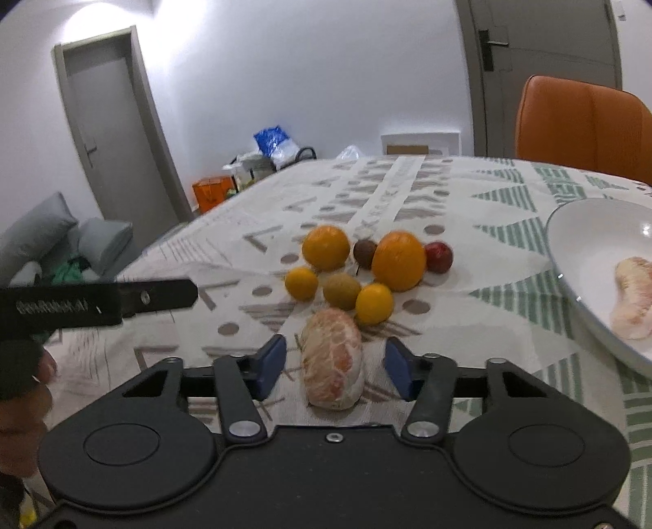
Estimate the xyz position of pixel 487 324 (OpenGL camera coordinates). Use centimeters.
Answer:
(9.6, -3.5, -17.2)

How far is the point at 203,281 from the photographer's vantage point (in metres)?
0.281

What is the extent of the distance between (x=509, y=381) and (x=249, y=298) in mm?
213

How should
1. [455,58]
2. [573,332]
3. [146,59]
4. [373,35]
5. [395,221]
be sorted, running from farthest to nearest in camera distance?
[146,59]
[373,35]
[455,58]
[395,221]
[573,332]

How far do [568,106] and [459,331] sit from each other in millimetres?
695

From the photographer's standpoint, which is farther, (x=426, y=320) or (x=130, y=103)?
(x=130, y=103)

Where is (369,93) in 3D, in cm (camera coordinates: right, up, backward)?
(20.1, 101.0, -154.4)

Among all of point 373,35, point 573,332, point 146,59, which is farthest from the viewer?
point 146,59

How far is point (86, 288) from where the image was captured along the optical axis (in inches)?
4.20

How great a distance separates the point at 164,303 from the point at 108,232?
5.355 ft

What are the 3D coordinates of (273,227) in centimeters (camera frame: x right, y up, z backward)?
(-6.9, 4.7, -33.7)

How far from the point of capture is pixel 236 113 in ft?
6.553

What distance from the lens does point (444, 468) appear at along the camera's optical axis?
44 mm

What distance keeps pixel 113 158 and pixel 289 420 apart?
2751 mm

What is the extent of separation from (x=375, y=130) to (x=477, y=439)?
1.843 meters

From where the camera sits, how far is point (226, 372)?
0.263 feet

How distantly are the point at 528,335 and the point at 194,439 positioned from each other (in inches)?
7.12

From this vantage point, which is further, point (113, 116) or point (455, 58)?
point (113, 116)

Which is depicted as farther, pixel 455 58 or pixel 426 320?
pixel 455 58

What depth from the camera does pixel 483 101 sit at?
1279 mm

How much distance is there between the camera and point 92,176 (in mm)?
1793

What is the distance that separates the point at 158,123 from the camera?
2.117 meters

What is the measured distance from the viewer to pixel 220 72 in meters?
1.821
